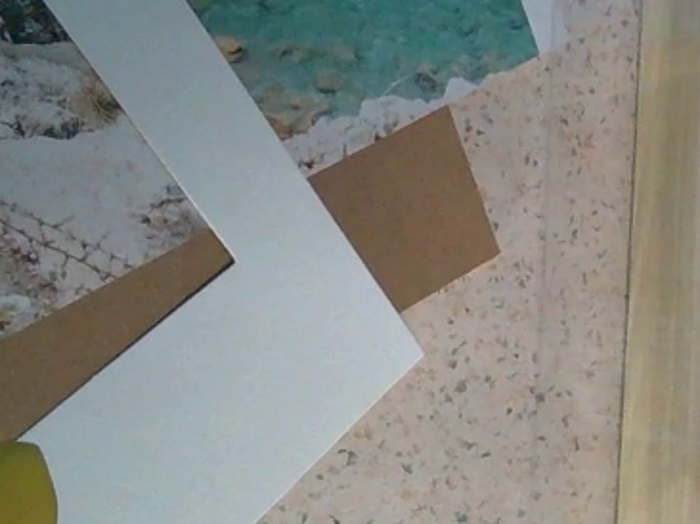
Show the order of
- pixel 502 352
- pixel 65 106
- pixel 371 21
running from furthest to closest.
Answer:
pixel 502 352 → pixel 371 21 → pixel 65 106

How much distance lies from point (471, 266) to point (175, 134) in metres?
0.09

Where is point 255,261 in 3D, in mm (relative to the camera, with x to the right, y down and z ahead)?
(-21, 0, 173)

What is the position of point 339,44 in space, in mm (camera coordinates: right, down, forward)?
(-3, -54, 182)

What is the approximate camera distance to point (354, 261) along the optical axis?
185mm

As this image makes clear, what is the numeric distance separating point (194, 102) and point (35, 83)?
32mm

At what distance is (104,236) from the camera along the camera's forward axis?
0.16m

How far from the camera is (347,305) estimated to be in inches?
7.26

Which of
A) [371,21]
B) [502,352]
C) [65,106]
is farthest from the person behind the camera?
[502,352]

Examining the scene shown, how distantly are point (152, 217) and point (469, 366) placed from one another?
0.310 feet

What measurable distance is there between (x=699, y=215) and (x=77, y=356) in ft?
0.65

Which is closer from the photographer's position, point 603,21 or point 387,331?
point 387,331

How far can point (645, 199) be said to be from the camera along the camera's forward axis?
0.23 m

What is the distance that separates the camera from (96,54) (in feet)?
0.51

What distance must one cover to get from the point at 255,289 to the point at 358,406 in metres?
0.04

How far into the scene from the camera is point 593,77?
0.23 metres

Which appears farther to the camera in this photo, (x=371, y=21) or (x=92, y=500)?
(x=371, y=21)

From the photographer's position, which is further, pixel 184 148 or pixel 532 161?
pixel 532 161

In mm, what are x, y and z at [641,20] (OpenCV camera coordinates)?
(97, -80, 235)

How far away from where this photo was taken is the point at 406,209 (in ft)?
0.63

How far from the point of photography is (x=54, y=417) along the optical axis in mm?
155

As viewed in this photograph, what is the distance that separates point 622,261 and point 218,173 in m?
0.14

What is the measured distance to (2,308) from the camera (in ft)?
0.49
